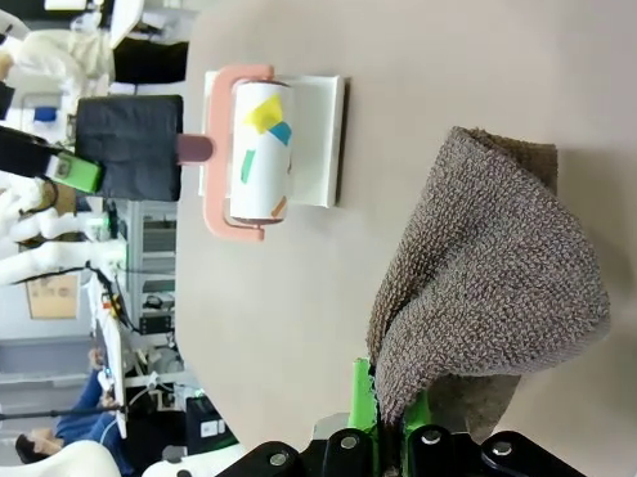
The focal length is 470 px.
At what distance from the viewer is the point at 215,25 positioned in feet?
1.968

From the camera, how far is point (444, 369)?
11.5 cm

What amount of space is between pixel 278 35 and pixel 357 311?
0.290 metres

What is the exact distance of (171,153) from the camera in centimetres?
32.0

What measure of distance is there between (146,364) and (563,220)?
7.754 ft

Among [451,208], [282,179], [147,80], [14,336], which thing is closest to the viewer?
[451,208]

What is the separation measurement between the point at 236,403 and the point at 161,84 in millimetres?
1849

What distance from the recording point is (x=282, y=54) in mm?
444

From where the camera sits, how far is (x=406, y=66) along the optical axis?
0.303 m

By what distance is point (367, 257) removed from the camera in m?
0.345

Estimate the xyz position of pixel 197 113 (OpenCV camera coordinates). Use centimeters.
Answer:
(-17.8, -18.7, 66.7)

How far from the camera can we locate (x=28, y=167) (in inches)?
11.55

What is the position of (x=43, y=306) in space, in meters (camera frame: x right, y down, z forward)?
(-1.712, 0.417, 2.562)

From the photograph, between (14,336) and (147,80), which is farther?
(14,336)

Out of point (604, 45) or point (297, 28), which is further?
point (297, 28)

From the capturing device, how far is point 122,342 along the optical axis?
2.092 metres

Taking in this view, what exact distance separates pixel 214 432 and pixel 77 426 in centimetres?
81.5

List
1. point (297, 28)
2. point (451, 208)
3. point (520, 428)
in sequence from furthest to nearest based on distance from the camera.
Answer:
point (297, 28) > point (520, 428) > point (451, 208)

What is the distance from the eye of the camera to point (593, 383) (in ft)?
0.640

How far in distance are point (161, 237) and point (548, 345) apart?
2361 mm

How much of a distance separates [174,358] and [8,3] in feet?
15.476

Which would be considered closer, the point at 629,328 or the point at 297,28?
the point at 629,328

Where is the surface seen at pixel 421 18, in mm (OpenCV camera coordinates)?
(70, -147, 287)
